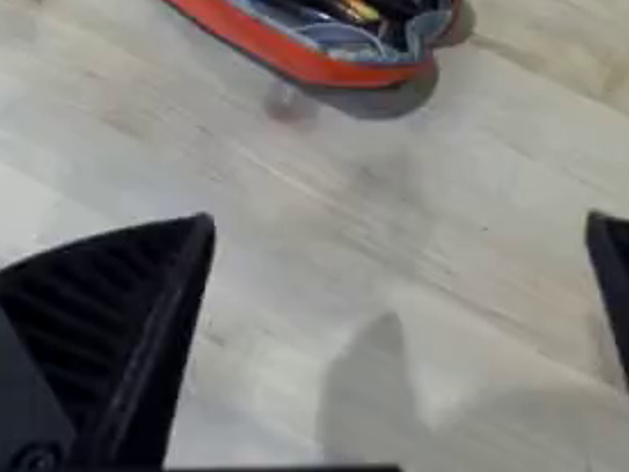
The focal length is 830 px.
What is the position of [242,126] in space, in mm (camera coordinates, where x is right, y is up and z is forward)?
(-40, 62, 475)

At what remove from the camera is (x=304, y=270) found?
457 millimetres

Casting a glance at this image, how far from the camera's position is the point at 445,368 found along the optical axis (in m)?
0.44

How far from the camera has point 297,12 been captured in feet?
1.46

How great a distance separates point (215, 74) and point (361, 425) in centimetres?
21.2

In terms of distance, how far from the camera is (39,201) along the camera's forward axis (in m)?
0.48

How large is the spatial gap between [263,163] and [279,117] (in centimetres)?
2.8

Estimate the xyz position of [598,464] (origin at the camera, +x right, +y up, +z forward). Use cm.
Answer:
(14.3, -11.5, 42.0)

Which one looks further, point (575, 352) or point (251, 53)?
point (251, 53)

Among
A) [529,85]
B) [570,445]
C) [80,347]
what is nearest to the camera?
[80,347]

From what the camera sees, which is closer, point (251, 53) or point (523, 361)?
point (523, 361)

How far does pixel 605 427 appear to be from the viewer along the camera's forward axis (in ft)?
1.39

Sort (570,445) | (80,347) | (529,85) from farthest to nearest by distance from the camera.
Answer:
1. (529,85)
2. (570,445)
3. (80,347)

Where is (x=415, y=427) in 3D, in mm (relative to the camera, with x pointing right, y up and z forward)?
(53, -98, 436)

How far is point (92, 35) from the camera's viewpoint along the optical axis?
0.50 meters

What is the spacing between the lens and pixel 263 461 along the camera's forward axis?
445 millimetres

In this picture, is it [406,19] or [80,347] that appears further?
[406,19]

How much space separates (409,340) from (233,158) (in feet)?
0.46

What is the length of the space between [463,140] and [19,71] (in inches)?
10.35

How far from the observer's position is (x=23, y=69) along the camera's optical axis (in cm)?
50.0

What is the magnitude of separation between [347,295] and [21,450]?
1.116 feet

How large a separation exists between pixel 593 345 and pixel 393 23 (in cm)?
20.0

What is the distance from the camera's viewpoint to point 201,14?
0.44 m
